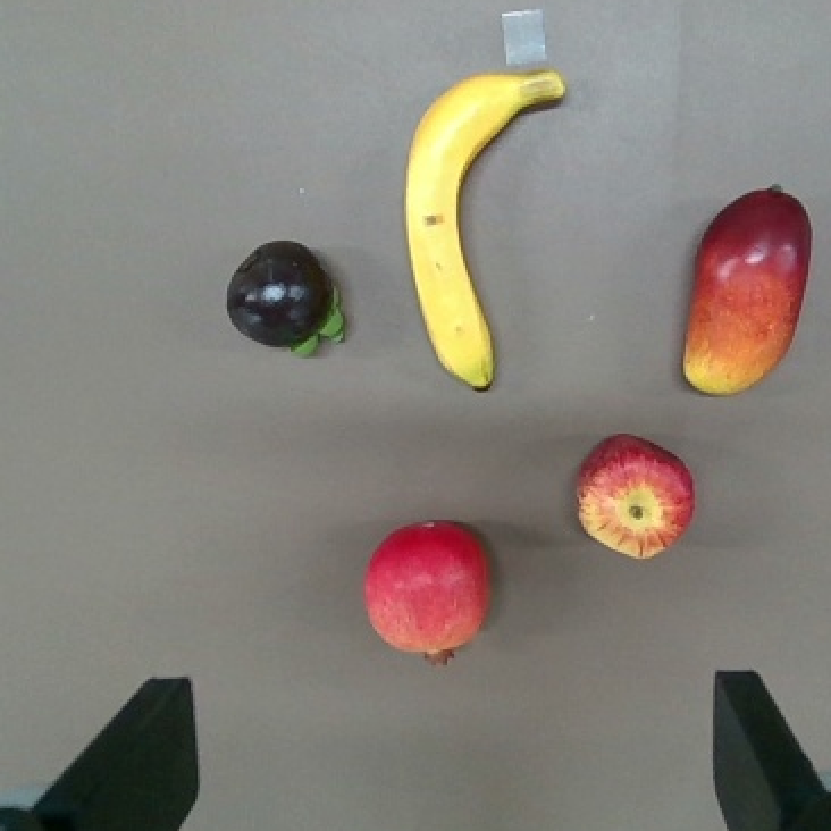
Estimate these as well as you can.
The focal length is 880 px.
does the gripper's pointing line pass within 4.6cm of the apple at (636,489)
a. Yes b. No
b. No
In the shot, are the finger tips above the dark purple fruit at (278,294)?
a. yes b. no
b. no
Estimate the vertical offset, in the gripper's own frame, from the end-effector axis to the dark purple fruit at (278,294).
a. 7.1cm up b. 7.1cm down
a. 7.1cm up
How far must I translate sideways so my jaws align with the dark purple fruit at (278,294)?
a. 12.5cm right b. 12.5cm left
b. 12.5cm left
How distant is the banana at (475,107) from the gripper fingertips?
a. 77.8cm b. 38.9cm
b. 38.9cm
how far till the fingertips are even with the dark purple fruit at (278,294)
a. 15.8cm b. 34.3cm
b. 34.3cm
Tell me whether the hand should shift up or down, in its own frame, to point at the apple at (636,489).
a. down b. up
a. down
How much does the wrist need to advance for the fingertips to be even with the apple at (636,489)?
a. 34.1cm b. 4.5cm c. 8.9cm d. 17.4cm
a. 34.1cm
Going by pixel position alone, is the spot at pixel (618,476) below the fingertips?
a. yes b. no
b. no
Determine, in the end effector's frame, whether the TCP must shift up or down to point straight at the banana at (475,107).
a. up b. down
a. up
